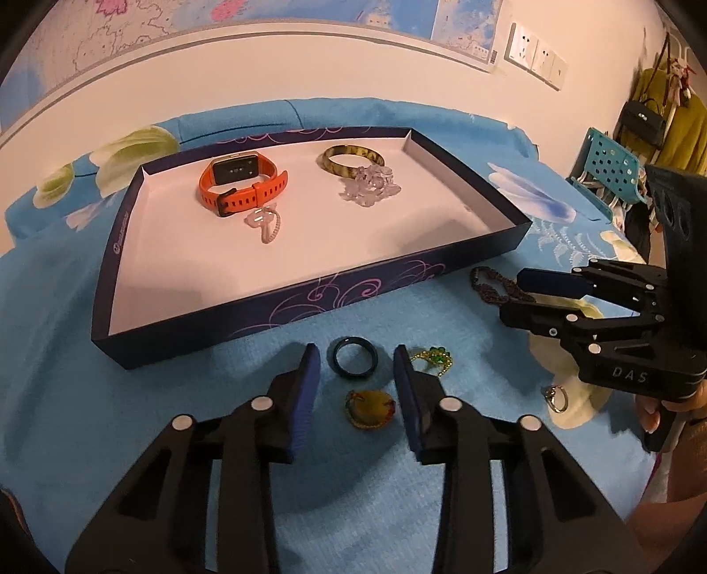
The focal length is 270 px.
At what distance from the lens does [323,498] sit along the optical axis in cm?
8.6

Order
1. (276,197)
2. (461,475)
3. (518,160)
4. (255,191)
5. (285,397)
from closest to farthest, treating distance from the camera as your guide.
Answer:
(461,475)
(285,397)
(255,191)
(276,197)
(518,160)

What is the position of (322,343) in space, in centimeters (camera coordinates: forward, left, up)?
(13.3, 1.7, -3.0)

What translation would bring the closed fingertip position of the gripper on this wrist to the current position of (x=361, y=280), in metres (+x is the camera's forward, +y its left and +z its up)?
(0.004, -0.003, 0.037)

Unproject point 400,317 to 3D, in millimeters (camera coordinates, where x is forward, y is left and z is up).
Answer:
(149, -25, -19)

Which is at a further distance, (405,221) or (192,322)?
(405,221)

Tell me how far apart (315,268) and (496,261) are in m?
0.139

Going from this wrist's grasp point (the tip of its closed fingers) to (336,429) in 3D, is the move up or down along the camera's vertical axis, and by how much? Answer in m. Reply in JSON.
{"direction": "down", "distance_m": 0.029}

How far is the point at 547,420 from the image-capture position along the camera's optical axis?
115 mm

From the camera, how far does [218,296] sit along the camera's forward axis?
0.140 meters

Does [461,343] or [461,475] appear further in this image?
[461,343]

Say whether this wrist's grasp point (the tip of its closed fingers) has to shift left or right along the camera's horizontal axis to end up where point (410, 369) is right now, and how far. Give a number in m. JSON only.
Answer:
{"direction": "right", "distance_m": 0.021}

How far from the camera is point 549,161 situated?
59.8cm

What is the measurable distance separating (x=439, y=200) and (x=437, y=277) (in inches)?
3.89

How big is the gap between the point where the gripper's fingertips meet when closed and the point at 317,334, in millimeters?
22

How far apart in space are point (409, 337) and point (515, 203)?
0.767 feet

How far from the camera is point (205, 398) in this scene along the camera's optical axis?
0.344 ft

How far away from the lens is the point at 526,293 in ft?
0.578

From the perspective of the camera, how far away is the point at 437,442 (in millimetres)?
65

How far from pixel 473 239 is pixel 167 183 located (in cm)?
26.2

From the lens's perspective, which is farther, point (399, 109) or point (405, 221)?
point (399, 109)

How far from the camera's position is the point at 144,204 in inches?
6.97

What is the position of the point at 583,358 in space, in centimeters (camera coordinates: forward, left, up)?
(9.8, -11.5, -3.8)

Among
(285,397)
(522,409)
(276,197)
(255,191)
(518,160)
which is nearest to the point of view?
(285,397)

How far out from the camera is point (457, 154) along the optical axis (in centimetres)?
32.6

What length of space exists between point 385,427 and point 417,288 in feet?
0.282

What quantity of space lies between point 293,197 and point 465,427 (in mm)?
196
